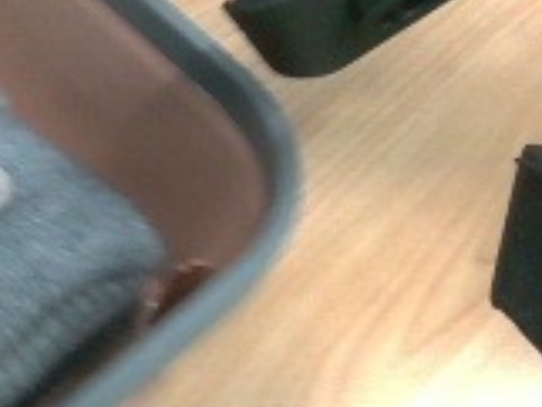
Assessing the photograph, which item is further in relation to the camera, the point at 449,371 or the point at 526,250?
the point at 449,371

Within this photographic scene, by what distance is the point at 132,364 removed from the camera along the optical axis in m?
0.12

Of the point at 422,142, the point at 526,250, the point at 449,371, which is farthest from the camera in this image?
the point at 422,142

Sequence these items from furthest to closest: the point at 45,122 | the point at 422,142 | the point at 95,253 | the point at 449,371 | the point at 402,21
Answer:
the point at 422,142 > the point at 449,371 > the point at 45,122 > the point at 95,253 > the point at 402,21

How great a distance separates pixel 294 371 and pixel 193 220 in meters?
0.07

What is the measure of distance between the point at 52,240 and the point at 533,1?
298 millimetres

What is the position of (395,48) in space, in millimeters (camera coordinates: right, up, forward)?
(51, 66, 324)

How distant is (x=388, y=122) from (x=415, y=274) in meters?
0.07

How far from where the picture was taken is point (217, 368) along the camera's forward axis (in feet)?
0.72

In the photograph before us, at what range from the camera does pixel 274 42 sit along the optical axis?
12.8 centimetres

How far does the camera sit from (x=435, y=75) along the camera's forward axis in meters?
0.32

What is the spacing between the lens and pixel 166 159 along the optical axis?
186 millimetres

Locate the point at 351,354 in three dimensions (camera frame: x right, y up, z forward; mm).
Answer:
(23, -46, 237)

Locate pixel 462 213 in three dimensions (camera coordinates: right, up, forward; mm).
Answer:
(67, -3, 283)

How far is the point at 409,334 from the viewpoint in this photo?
0.25m

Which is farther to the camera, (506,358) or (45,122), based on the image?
(506,358)

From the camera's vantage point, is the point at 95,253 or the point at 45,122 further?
the point at 45,122

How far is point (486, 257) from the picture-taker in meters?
0.28

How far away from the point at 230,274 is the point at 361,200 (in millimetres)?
144

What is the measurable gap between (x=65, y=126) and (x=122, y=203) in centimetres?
5.3

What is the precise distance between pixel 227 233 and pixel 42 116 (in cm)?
8.1

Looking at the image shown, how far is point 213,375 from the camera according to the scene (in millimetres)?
219

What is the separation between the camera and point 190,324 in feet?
0.42
